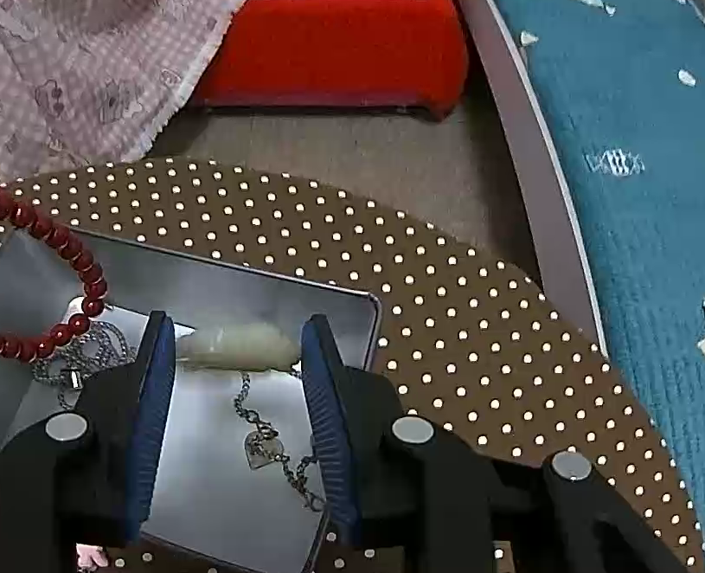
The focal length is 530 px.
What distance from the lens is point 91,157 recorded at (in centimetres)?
78.1

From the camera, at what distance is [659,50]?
2.760 feet

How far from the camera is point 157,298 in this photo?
202mm

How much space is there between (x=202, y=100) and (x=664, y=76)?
1.017 metres

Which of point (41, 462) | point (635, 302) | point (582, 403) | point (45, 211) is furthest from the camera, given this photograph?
point (635, 302)

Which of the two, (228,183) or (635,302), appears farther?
(635,302)

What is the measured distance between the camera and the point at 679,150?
710mm

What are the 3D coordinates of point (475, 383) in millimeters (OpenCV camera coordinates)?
(55, 43, 229)

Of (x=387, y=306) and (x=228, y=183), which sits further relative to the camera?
(x=228, y=183)

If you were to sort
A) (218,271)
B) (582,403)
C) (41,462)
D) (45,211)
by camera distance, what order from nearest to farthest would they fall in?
(41,462) < (218,271) < (582,403) < (45,211)

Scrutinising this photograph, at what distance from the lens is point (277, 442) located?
208 millimetres

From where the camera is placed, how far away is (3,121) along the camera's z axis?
0.618 meters

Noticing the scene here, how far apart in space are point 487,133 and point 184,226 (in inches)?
45.82

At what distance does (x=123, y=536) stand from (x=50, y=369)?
16.1cm

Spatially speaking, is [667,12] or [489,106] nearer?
[667,12]

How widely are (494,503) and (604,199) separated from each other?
2.187 ft

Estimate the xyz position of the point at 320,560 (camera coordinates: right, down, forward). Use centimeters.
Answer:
(-0.7, 10.7, 18.8)

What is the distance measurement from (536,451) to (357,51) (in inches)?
41.29

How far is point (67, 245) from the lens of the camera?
133 millimetres

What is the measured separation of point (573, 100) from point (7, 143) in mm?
868

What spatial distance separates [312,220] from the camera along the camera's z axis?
268mm

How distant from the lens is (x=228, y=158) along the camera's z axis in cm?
120.4

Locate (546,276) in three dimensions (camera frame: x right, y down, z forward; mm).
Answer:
(289, -6, 757)
